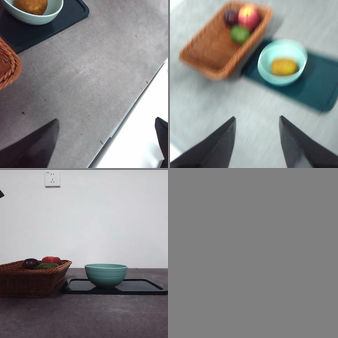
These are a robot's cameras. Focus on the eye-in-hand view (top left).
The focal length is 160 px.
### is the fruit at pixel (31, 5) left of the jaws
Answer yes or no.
yes

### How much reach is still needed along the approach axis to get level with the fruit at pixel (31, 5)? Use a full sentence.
Along the tool axis, the fruit at pixel (31, 5) sits beyond the tool tip by 240 mm.

